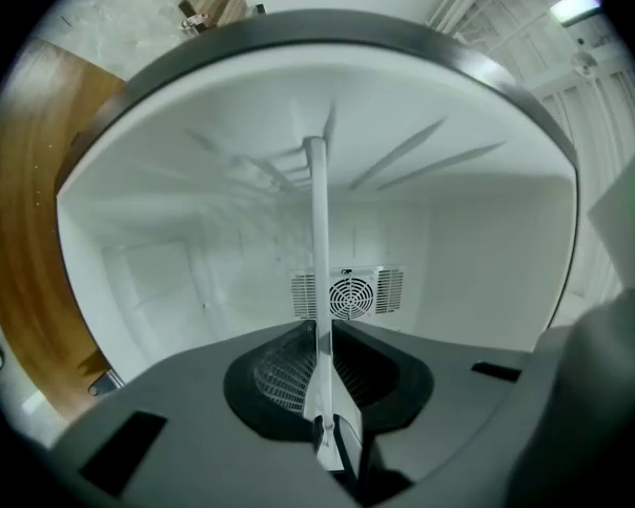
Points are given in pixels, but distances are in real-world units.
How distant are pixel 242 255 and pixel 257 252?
2.7 cm

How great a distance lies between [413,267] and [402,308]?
0.273 feet

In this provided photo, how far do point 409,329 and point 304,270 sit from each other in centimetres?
25.1

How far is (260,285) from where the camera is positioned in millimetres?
272

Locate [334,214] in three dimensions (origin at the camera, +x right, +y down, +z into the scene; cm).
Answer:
(2.7, -6.3, 24.4)

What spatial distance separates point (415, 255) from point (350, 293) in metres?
0.136

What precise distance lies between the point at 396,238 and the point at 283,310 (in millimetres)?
239

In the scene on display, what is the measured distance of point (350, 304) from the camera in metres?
0.264

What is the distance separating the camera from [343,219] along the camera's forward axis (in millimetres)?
245

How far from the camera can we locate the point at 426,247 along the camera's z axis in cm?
25.0

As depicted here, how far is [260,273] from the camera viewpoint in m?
0.267

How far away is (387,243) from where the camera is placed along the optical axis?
251mm

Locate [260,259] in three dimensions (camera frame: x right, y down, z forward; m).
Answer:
(-0.097, 0.009, 0.261)

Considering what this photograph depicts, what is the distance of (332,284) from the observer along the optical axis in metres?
0.258

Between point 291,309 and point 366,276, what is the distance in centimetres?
14.6

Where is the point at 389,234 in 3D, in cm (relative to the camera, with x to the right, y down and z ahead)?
(12.0, -3.3, 24.8)

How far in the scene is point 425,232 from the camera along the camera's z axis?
0.245 m

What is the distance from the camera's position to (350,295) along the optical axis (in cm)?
26.2
